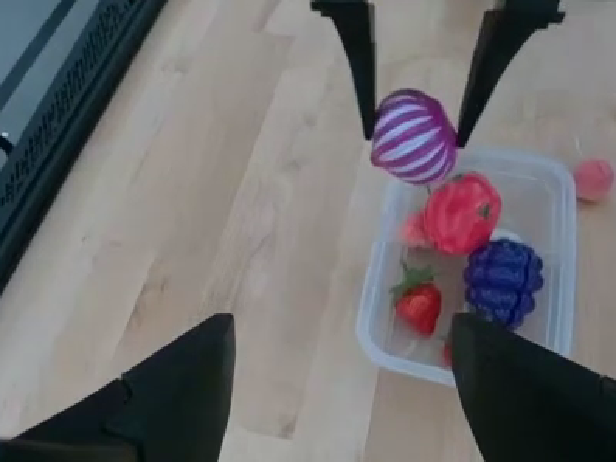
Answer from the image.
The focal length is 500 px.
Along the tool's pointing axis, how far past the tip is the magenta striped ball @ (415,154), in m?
0.173m
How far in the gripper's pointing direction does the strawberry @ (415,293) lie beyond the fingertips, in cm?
21.0cm
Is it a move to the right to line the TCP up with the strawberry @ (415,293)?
yes
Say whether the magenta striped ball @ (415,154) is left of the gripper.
no
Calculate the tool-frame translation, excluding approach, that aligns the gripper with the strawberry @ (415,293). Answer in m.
right: 0.066m, then down: 0.084m
